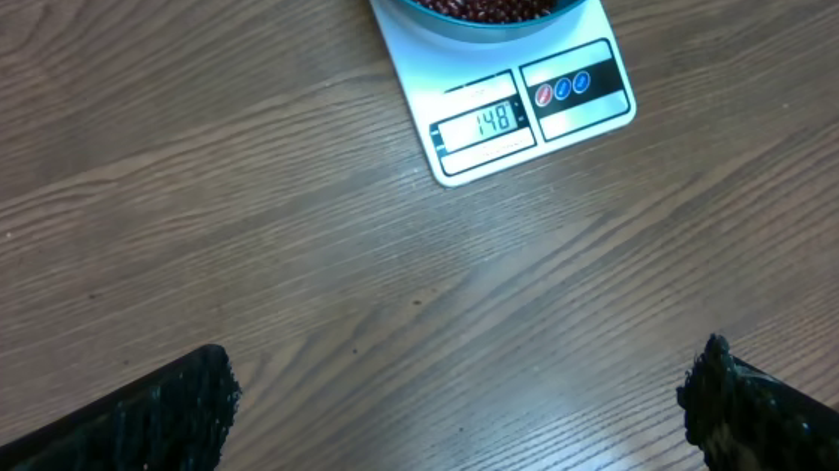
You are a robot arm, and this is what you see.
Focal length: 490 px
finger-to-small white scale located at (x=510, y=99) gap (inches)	10
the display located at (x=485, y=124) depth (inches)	13
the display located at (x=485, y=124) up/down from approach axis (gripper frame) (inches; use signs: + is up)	-1
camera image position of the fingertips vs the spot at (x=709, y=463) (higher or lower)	higher
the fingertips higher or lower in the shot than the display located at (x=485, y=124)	lower
